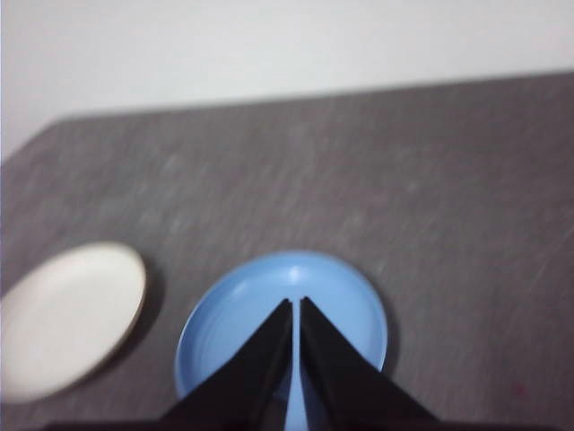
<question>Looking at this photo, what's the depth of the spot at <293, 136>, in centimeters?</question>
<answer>67.2</answer>
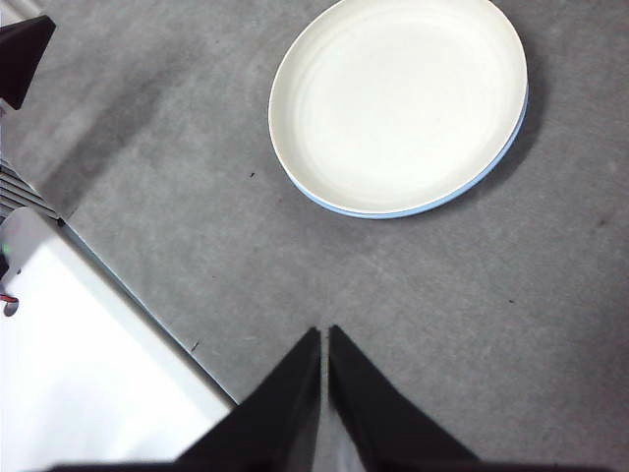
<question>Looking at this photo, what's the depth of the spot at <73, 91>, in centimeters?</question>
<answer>54.1</answer>
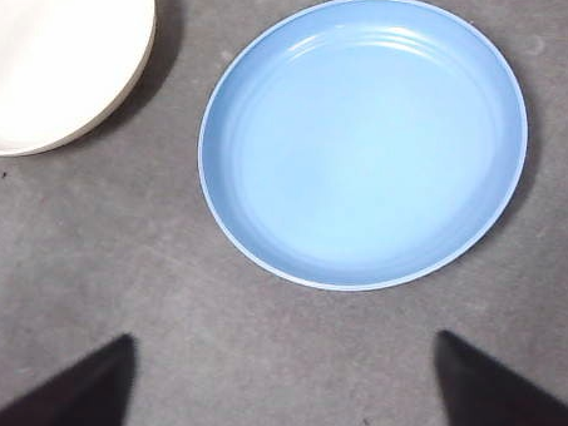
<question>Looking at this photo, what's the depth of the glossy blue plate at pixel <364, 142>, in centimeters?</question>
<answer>37.0</answer>
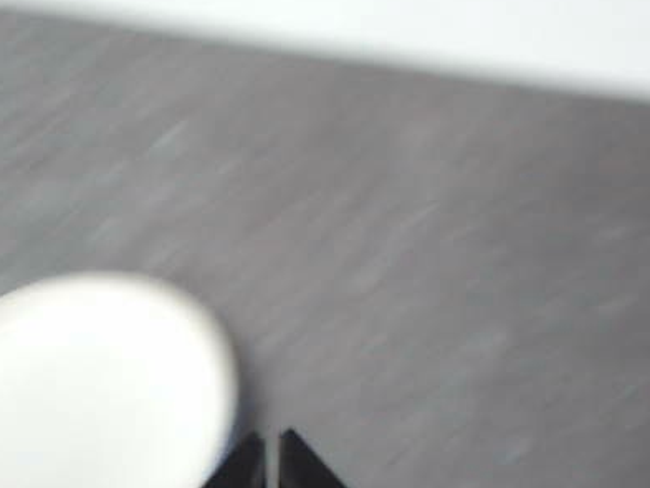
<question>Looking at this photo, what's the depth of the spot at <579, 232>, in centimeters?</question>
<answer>56.6</answer>
